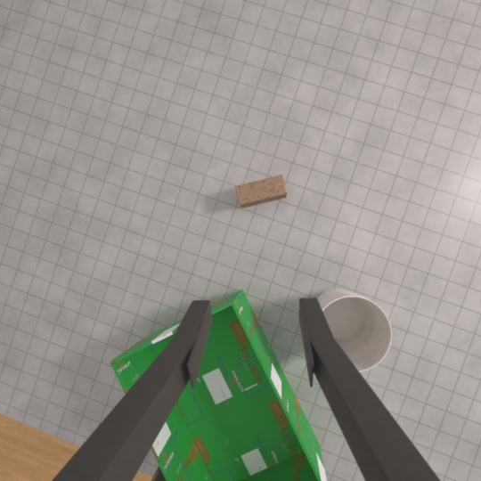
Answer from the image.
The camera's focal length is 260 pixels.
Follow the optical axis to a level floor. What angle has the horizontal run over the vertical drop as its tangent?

9 deg

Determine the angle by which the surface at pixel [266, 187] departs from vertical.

90 deg

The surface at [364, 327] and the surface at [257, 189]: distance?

9.4 inches

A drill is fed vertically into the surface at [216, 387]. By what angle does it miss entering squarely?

0 deg

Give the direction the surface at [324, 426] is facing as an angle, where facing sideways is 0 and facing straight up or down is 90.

90 deg

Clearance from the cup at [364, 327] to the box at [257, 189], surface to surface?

5.7 inches

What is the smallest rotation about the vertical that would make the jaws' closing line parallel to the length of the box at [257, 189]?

12 deg

